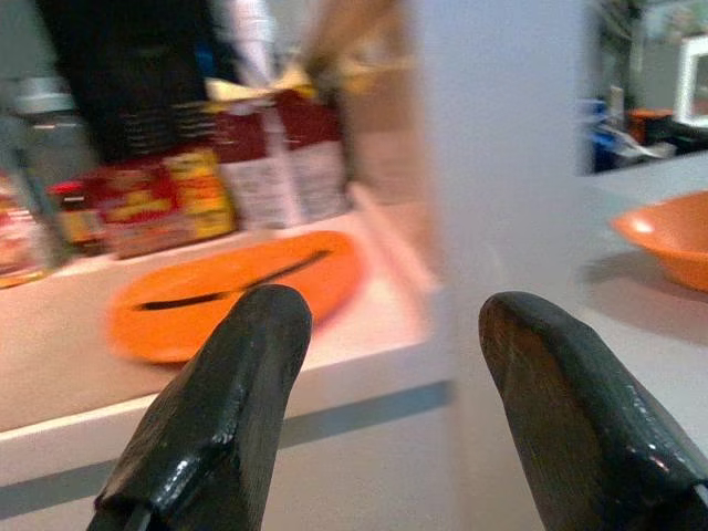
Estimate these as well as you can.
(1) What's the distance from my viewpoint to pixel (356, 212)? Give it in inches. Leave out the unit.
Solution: 23.2
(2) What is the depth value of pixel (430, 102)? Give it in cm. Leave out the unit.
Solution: 24.2
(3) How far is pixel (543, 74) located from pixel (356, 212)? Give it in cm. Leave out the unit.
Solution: 36.2
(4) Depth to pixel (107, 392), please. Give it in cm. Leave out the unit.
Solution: 30.9
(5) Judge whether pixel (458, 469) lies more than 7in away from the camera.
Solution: yes
